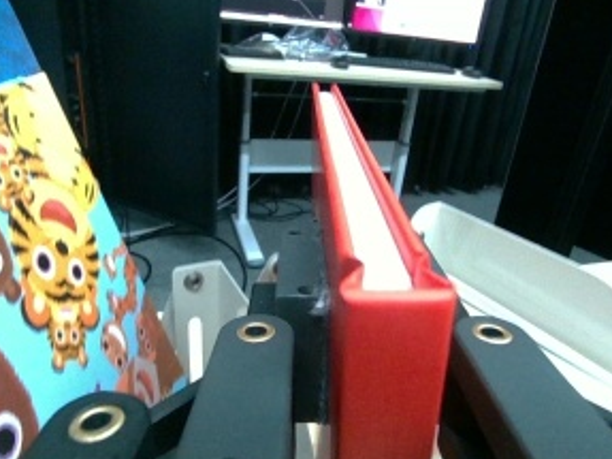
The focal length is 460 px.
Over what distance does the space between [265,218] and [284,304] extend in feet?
7.311

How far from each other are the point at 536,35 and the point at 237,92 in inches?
66.26

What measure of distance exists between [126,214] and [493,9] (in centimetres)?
209.0

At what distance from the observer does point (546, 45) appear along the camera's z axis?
1.436 meters

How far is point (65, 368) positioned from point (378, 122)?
2.352 metres

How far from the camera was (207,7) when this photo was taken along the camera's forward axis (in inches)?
58.78

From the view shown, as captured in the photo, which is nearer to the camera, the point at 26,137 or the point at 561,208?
the point at 26,137

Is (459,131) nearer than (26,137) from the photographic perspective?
No

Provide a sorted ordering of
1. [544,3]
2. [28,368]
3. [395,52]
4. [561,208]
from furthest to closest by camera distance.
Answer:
[544,3], [395,52], [561,208], [28,368]

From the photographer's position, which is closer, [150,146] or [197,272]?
[197,272]

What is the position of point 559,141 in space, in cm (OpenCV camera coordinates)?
(86.8, -29.9, 157.8)

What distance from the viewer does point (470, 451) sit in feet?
0.223

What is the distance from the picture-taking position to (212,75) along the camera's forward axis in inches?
61.78

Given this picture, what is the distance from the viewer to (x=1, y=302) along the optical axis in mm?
108

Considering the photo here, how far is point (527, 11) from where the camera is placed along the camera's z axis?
2452 millimetres

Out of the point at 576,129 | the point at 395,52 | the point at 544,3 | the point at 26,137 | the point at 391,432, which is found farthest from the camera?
the point at 544,3

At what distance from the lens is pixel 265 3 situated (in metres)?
1.803

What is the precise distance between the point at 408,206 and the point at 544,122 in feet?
3.559

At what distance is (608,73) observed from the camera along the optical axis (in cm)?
150.0

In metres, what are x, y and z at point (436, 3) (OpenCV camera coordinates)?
(0.567, -0.985, 2.008)

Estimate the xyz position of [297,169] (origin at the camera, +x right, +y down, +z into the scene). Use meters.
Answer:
(-0.040, -0.276, 2.147)

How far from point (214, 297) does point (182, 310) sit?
0.016 m

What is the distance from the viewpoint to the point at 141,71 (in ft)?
5.561
